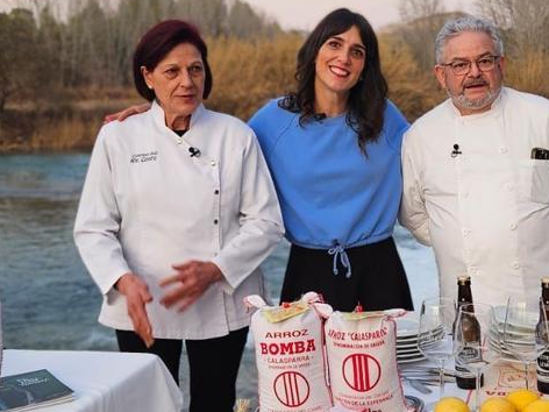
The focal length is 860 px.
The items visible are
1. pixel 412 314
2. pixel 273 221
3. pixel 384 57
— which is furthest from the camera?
pixel 384 57

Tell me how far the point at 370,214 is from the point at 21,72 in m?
28.7

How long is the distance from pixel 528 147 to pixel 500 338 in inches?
45.3

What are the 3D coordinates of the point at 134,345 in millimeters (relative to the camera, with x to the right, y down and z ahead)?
(-483, 489, 3112)

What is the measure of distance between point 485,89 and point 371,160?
1.76ft

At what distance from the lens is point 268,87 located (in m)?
25.5

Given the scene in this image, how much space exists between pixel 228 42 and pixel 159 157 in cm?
2423

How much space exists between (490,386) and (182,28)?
5.41 feet

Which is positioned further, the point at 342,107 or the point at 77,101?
the point at 77,101

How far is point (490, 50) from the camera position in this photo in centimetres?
312

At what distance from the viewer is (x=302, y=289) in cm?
347

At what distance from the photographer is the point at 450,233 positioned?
10.8ft

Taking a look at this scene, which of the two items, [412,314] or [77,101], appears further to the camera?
[77,101]

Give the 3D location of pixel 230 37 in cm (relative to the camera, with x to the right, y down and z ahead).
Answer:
(-129, -524, 2752)

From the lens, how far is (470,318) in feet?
7.02

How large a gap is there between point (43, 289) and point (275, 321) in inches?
408

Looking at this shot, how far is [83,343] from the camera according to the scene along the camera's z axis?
933cm

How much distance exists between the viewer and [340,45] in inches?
129

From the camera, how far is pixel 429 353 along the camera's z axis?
2.37 metres

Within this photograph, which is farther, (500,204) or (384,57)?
(384,57)

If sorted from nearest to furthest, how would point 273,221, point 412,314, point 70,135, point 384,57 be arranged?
point 412,314 → point 273,221 → point 384,57 → point 70,135

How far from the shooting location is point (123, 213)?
3118mm

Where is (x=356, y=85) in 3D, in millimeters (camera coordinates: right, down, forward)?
(331, -480, 3439)
